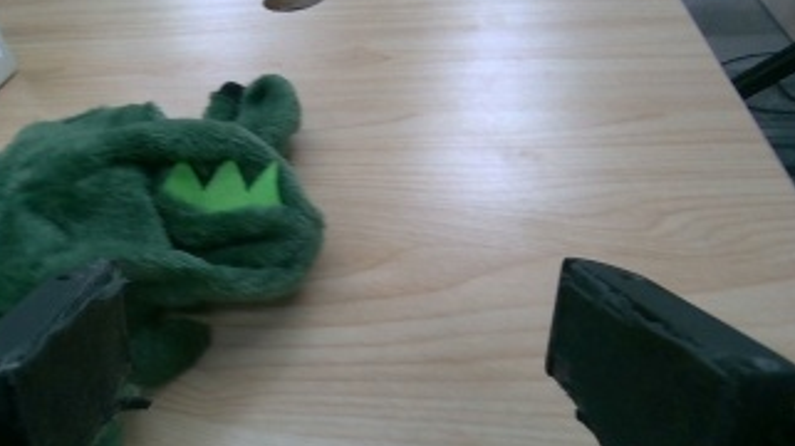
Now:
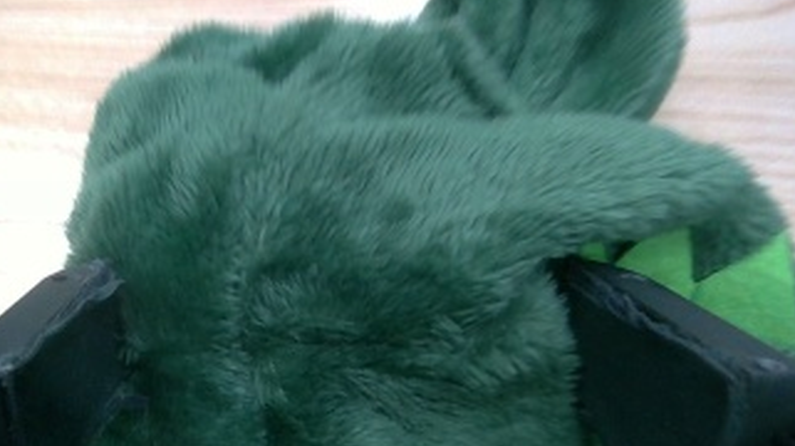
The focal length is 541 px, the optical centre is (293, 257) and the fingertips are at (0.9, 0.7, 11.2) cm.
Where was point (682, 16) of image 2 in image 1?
[290, 103]
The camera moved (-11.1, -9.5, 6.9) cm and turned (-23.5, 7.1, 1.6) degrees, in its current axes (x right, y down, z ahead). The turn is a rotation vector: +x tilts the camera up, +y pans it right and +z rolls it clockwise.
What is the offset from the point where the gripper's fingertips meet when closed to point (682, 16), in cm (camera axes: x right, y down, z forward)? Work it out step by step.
Match in image 1: (290, 103)
Lens distortion: small
Corrected for the turn = (290, 103) rotated by (23.5, -7.1, -1.6) degrees = (203, -190)
Disparity in x = 203 - 682 = -479 px
Pixels from centre = 203 - 293 = -90 px
Depth = (focal length * move right - pixels from centre * move ahead) / disparity = (541 * (-11.1) - (-90) * 6.9) / (-479) = (-6005.1 - (-621)) / (-479) = -5384.1 / (-479) = 11.2 cm
Right of the camera = (x - centre x) * depth / focal length = (682 - 293) * 11.2 / 541 = 8.1 cm
Down from the camera = (y - centre y) * depth / focal length = (16 - 257) * 11.2 / 541 = -5.0 cm
Offset = (right, down, depth) - fingertips = (8.1, -5.0, 11.2) - (0.9, 0.7, 11.2) = (7.2, -5.7, 0.0) cm
Would the fingertips close on that exact spot? no
